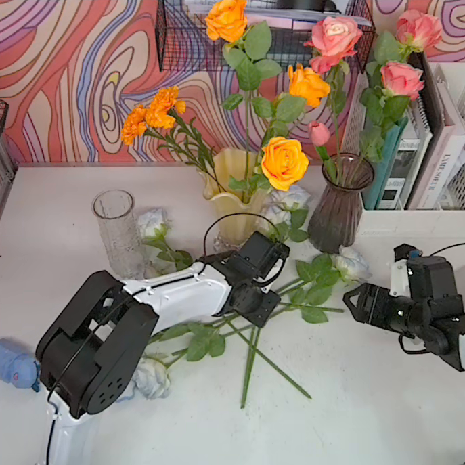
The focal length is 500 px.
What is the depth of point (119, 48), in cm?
103.5
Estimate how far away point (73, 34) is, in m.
1.010
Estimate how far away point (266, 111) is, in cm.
83.7
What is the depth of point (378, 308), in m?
0.817
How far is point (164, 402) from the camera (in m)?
0.863
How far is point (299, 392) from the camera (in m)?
0.871
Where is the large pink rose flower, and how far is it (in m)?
(334, 40), 0.759 m
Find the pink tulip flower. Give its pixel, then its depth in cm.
(320, 134), 85.2 cm
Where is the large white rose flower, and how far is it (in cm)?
(313, 277), 100.3 cm
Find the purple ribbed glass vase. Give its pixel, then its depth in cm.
(337, 216), 97.3 cm
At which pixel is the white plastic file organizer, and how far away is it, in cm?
(453, 173), 97.4 cm
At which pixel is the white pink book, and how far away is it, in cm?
(451, 137), 88.4 cm
